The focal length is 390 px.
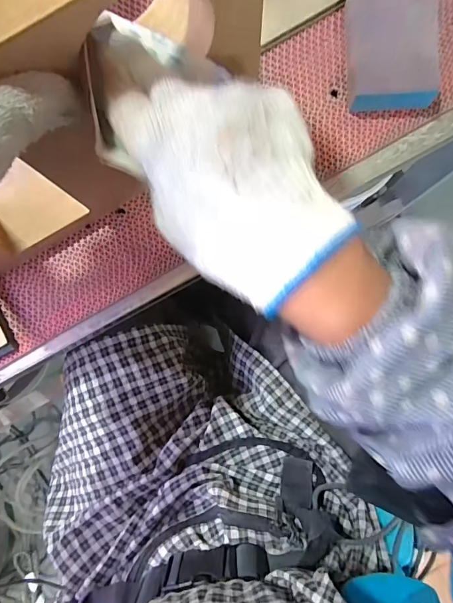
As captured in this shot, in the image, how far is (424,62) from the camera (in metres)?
0.330

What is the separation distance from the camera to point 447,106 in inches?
13.90

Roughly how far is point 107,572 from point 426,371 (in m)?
0.370

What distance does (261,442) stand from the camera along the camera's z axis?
400 mm

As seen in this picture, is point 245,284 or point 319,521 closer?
point 245,284

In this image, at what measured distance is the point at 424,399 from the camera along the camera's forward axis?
0.570 feet

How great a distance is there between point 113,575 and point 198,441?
15.0 centimetres

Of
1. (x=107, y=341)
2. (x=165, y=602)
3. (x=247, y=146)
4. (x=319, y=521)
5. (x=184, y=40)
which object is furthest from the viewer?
(x=107, y=341)

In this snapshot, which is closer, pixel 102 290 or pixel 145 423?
pixel 102 290

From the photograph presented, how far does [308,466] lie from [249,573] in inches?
4.65

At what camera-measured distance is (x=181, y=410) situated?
1.470ft

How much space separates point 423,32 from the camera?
33.0cm

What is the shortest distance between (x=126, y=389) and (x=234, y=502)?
15.7 centimetres

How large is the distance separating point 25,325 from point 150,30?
25.7cm

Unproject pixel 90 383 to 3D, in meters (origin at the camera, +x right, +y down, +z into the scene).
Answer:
(-0.144, 0.087, 0.408)

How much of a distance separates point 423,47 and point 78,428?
0.480 meters

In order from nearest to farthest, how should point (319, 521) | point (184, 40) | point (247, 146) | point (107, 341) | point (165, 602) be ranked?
1. point (247, 146)
2. point (184, 40)
3. point (165, 602)
4. point (319, 521)
5. point (107, 341)

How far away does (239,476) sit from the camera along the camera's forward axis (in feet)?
1.271

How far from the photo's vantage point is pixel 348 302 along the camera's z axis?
17.8 cm

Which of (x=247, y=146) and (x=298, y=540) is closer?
(x=247, y=146)

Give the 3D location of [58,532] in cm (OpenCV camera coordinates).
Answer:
(-17.9, 24.8, 40.7)

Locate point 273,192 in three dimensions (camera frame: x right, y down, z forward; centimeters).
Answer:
(2.1, -4.8, 17.6)

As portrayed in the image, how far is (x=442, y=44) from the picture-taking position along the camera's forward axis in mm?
355
